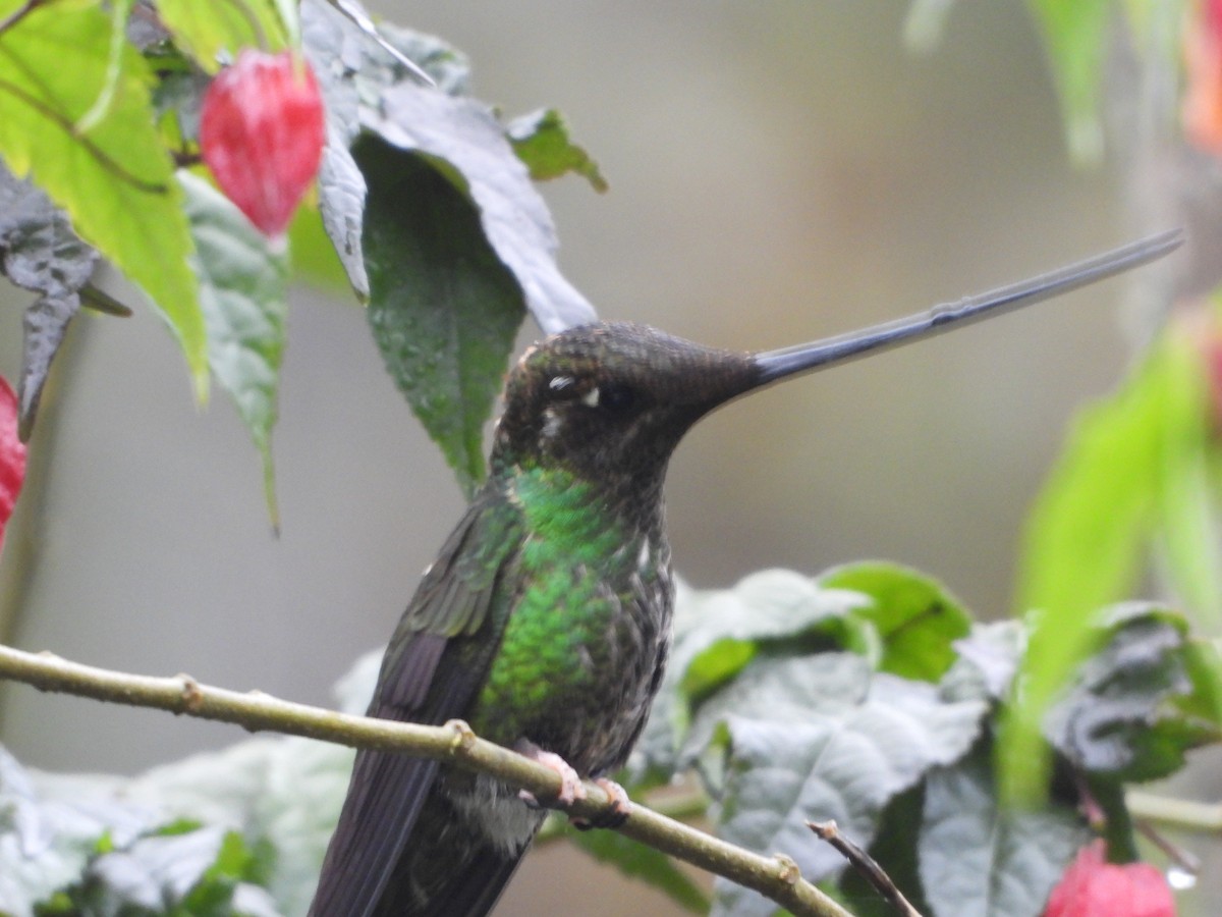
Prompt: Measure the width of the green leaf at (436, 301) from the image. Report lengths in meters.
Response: about 0.028 meters

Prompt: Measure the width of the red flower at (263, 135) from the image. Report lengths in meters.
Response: about 0.019 meters

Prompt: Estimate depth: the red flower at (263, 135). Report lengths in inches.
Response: about 12.6 inches

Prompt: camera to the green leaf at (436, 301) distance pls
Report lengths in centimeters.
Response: about 40.2 centimeters

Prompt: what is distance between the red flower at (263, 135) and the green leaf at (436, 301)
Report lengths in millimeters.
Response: about 87 millimeters

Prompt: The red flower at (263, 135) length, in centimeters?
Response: about 2.8 centimeters

